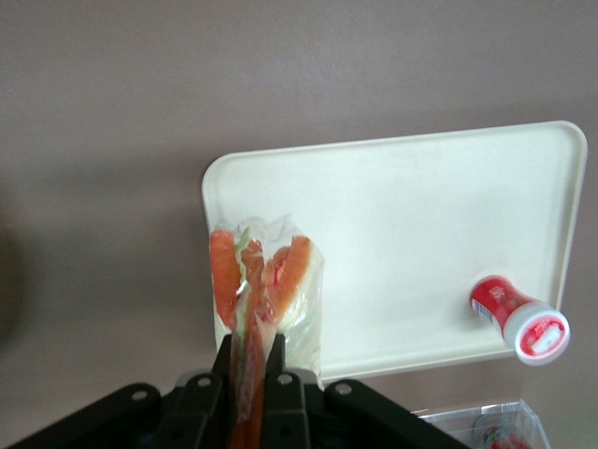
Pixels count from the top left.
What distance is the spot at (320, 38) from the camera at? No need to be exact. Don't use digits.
thirty-one centimetres
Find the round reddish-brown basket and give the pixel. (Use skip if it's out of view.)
skip
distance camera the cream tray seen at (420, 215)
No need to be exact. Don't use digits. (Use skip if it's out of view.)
thirty-seven centimetres
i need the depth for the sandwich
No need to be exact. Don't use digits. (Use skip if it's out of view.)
sixteen centimetres
